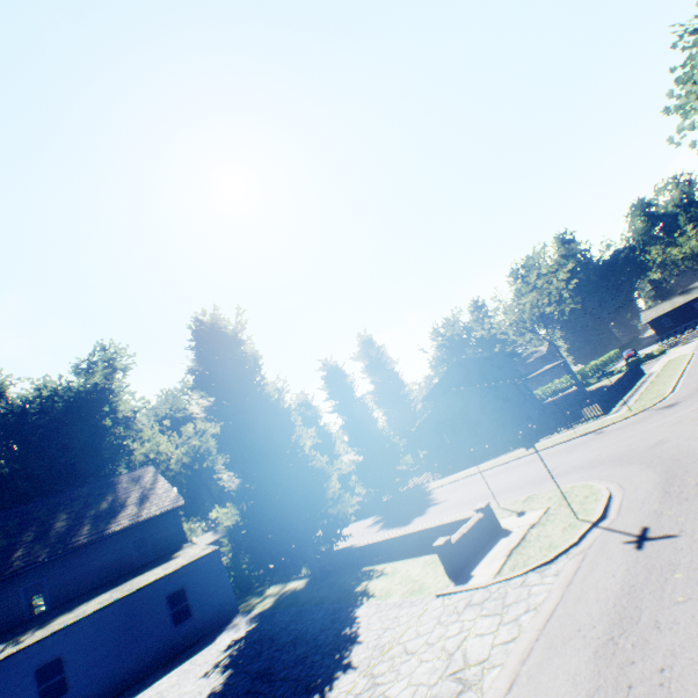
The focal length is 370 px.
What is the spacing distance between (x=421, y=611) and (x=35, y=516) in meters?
26.2

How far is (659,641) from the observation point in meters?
4.87

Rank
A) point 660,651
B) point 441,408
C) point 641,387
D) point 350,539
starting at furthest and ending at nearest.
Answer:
point 441,408
point 641,387
point 350,539
point 660,651

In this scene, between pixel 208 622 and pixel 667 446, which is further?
pixel 208 622

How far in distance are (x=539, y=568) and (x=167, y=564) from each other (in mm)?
20063

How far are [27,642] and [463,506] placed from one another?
772 inches

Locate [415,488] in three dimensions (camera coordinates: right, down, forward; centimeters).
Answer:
(608, 1279, 3345)

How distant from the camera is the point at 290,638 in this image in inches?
472

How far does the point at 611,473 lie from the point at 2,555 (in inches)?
1163

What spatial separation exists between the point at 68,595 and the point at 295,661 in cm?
1753

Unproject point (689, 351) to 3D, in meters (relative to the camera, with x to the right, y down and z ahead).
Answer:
(31.23, 0.34, 33.62)

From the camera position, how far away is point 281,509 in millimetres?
18124

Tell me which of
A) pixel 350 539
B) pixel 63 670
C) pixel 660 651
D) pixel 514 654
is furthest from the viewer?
pixel 350 539

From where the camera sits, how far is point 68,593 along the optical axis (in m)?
20.0

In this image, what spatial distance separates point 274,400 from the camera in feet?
65.2

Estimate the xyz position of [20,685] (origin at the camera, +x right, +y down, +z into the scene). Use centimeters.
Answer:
(-1284, 1320, 1444)

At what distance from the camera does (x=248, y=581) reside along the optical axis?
2477 centimetres

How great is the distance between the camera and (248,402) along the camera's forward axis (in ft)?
68.6

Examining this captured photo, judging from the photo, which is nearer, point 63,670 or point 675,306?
point 63,670

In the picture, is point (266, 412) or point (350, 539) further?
point (350, 539)

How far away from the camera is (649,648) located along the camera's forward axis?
4829 millimetres

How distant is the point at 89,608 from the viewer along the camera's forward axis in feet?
56.2

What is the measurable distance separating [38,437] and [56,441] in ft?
11.6
